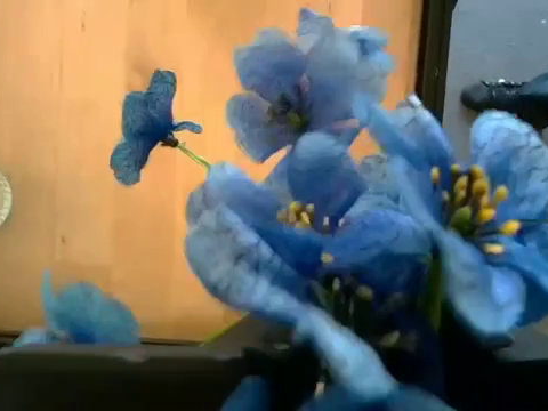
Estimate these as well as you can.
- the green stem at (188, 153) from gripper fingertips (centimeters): 21.8
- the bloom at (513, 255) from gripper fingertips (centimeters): 4.7
